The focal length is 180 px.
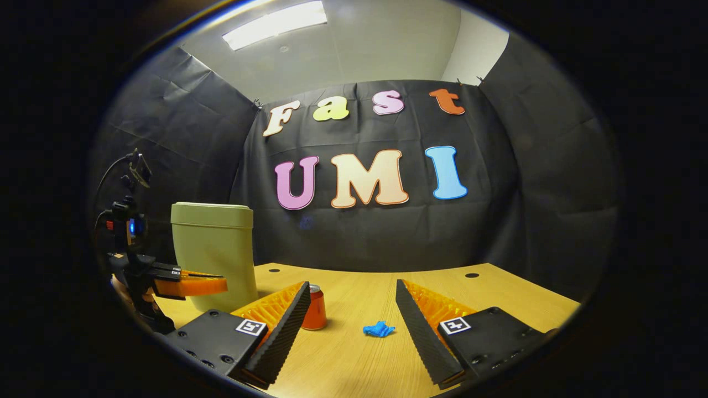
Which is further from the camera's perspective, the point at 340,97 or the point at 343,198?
the point at 340,97

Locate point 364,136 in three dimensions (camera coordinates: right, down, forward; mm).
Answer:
(54, -419, 884)

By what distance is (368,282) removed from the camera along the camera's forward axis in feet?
2.033

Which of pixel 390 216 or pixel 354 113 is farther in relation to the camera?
pixel 354 113

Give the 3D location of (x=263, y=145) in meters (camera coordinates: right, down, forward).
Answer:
(-0.652, -0.474, 1.061)

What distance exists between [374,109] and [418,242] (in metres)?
0.887

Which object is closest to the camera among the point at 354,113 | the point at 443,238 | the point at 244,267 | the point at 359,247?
the point at 244,267

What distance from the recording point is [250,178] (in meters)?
1.041

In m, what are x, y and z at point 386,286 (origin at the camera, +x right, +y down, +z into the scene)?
(0.115, 0.341, 0.565)

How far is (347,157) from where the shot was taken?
2.884 feet

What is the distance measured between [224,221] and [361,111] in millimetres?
990

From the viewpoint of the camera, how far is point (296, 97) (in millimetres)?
1111

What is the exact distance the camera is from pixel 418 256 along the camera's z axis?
2.355 ft

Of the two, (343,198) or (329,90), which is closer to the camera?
(343,198)

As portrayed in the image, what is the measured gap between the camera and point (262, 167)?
1.019 meters

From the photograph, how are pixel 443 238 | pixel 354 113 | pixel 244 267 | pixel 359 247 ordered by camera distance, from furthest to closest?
pixel 354 113
pixel 359 247
pixel 443 238
pixel 244 267

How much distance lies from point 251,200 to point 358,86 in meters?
1.185

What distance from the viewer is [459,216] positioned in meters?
0.687

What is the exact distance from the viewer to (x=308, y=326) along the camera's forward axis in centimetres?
26.3

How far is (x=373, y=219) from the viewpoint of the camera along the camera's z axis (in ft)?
2.607

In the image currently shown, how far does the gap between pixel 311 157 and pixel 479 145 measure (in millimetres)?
933

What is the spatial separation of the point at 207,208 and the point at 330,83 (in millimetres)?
1453

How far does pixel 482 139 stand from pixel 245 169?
4.998 ft
